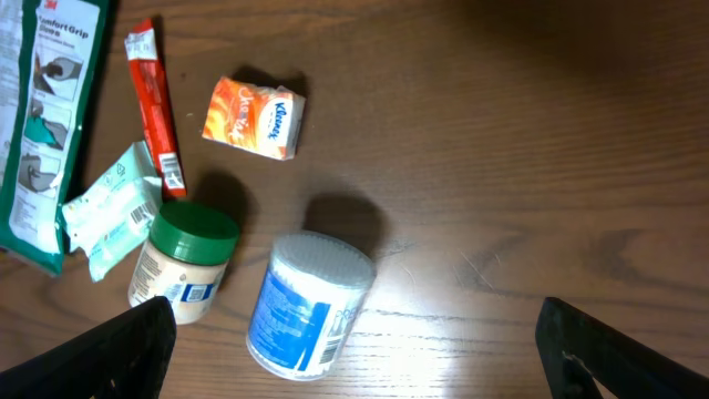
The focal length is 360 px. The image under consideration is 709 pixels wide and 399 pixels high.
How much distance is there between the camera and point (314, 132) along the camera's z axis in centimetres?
29.8

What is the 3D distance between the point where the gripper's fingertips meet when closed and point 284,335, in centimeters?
16.4

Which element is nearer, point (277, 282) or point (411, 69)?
point (277, 282)

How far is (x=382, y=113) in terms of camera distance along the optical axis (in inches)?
11.19

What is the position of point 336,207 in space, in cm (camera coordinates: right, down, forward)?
(-1.3, 0.8, 30.2)

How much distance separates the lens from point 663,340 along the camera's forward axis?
260mm

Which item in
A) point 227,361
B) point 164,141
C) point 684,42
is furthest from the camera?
point 227,361

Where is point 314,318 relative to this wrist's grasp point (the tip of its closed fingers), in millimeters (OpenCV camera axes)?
(-24, 45, 142)

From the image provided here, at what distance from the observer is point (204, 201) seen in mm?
330

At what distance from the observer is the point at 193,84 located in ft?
1.042

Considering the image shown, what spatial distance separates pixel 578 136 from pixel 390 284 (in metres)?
0.180

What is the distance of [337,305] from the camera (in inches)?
9.38

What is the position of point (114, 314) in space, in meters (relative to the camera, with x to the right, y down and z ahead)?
(-0.246, 0.121, 0.370)

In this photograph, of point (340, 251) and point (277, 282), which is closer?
point (277, 282)

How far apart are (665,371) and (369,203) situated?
0.238 meters

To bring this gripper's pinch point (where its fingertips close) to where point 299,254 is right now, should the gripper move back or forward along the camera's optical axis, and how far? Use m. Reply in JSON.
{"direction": "forward", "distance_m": 0.160}

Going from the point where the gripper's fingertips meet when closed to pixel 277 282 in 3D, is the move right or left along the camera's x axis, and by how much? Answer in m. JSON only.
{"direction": "left", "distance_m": 0.049}

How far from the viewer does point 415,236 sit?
29.0 centimetres

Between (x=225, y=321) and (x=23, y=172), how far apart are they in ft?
0.793

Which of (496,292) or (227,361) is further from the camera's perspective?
(227,361)

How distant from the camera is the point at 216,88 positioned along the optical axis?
282 millimetres

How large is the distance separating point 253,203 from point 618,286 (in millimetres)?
296

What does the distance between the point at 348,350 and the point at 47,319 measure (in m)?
0.341

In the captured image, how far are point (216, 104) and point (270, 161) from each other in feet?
0.205

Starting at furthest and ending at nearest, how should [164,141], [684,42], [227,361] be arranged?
[227,361] → [164,141] → [684,42]

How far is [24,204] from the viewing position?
1.142ft

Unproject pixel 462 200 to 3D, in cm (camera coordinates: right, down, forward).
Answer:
(8.6, 0.2, 27.9)
